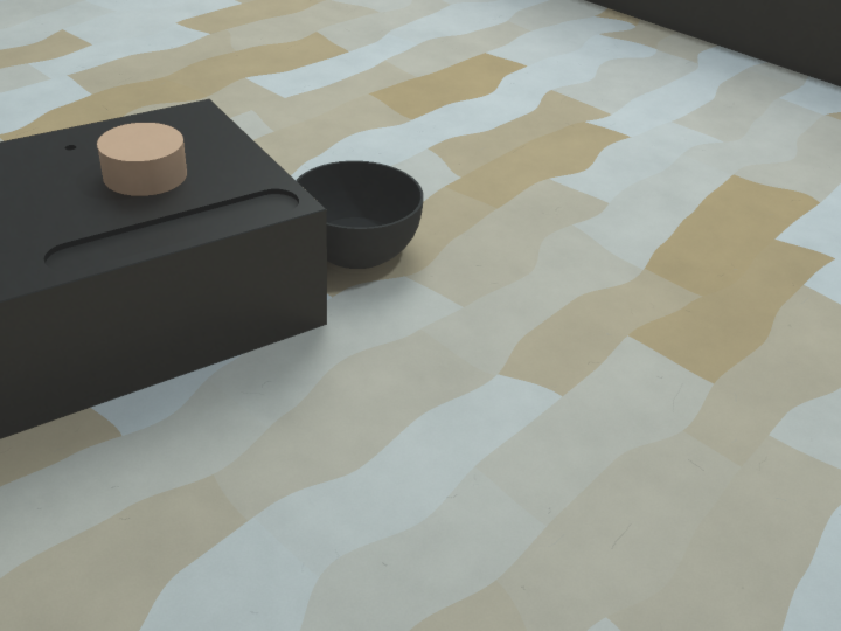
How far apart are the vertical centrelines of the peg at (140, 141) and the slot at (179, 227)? 5.8 cm
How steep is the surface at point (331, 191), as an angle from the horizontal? 74 deg
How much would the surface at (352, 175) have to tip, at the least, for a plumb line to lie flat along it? 5 deg
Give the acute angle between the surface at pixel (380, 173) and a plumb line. 2 deg
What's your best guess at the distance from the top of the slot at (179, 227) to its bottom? 0.3 cm
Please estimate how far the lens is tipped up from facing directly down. 52 deg
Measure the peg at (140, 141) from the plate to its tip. 2.1 cm
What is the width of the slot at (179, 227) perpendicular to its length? 2.6 cm
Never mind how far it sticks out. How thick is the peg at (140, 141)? 4.5 cm
